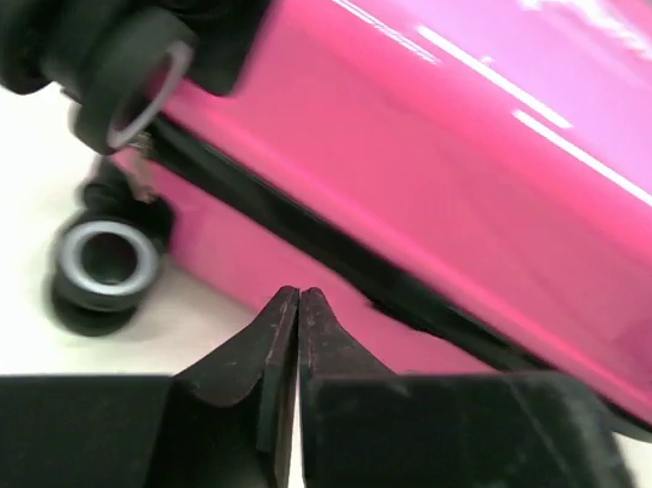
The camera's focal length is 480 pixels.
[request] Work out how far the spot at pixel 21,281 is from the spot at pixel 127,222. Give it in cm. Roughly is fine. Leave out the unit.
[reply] 7
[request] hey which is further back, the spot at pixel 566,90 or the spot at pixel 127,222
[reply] spot at pixel 127,222
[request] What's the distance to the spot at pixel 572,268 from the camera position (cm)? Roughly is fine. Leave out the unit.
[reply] 21
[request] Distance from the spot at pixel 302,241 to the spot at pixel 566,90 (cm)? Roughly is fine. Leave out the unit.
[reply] 13
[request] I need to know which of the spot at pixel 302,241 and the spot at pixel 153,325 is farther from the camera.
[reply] spot at pixel 153,325
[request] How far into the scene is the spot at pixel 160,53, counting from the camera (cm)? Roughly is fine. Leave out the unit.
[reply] 17
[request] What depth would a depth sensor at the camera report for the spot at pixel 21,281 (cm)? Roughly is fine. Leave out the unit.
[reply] 26
